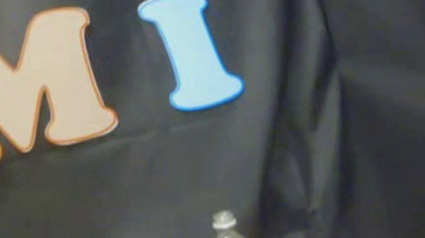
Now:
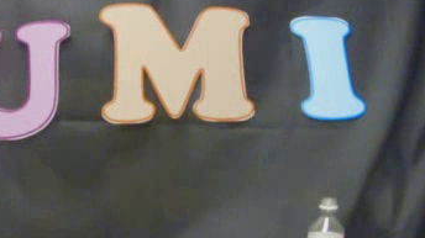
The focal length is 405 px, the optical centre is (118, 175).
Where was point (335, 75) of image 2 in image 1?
[201, 56]
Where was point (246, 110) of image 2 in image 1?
[107, 121]
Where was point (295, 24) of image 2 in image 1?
[144, 8]
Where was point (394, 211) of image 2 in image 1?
[306, 187]
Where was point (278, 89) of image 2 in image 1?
[139, 87]
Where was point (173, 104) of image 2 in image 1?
[20, 135]
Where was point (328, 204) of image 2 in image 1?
[222, 220]
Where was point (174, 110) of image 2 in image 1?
[23, 142]
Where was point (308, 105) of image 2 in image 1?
[177, 97]
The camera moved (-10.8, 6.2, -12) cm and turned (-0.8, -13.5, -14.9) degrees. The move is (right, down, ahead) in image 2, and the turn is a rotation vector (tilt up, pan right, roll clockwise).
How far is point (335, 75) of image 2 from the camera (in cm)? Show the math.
Same point in image 1: (201, 56)
Lens distortion: too large to triangulate
Estimated depth ≈ 94.7 cm
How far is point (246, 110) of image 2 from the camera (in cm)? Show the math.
Same point in image 1: (107, 121)
Lens distortion: too large to triangulate
Estimated depth ≈ 95.3 cm
